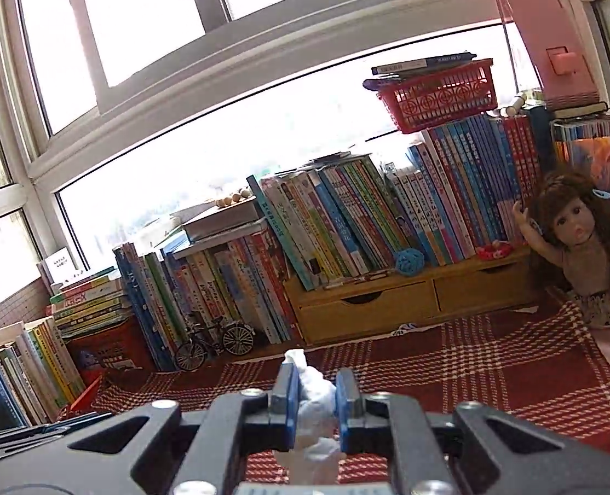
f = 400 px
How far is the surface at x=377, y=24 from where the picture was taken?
72 cm
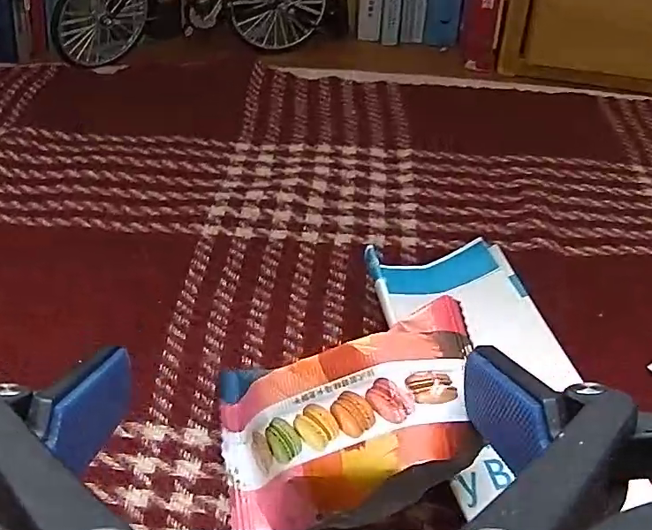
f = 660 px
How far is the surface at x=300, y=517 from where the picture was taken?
16 cm
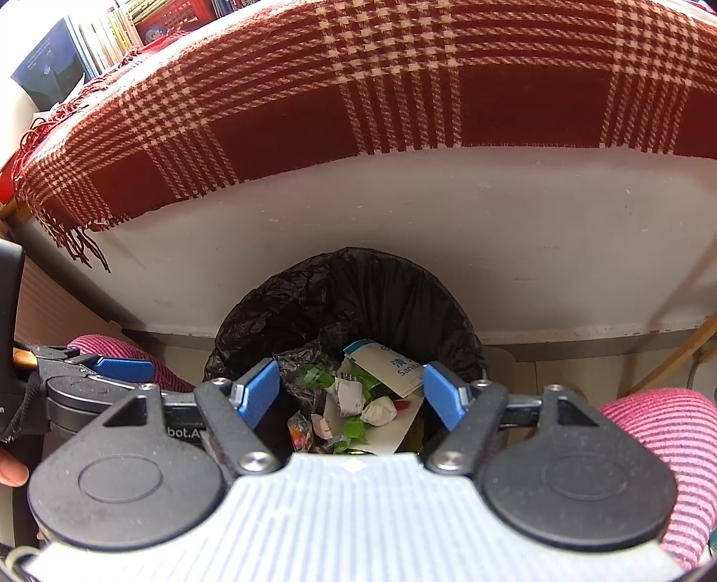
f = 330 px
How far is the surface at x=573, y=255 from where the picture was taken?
37 cm
